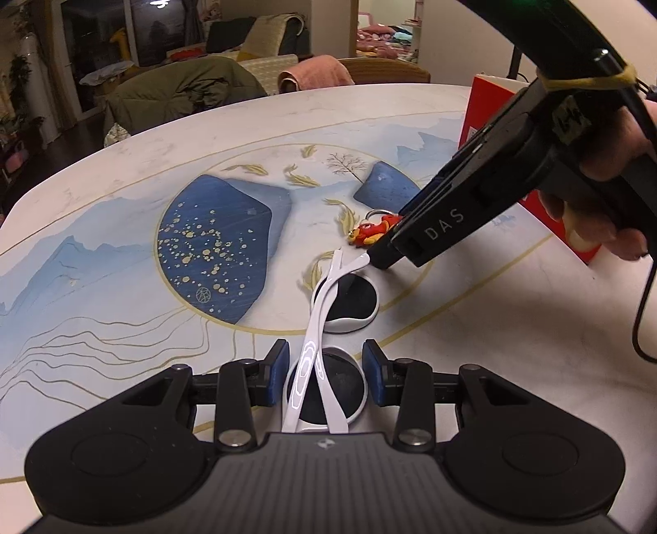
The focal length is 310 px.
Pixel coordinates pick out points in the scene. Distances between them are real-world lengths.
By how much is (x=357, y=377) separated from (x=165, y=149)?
38.6 cm

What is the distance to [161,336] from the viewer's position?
0.583ft

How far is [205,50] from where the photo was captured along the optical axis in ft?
10.195

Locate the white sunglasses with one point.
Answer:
(328, 369)

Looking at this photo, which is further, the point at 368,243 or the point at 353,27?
the point at 353,27

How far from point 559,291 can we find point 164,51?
508.0 centimetres

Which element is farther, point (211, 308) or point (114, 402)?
point (211, 308)

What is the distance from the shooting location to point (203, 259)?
0.731ft

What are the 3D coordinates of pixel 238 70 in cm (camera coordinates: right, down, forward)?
(-29.9, -70.0, 86.5)

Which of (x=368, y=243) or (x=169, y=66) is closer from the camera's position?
(x=368, y=243)

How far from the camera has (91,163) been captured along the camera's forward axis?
1.166 feet

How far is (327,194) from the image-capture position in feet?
0.913

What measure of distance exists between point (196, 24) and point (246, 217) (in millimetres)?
4902

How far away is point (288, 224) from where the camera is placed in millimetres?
248

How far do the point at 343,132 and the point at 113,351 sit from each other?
0.356 m

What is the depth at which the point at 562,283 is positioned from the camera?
209 mm

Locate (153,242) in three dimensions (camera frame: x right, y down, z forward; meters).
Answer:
(-0.148, -0.027, 0.236)

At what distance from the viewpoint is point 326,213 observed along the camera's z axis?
25.9 cm
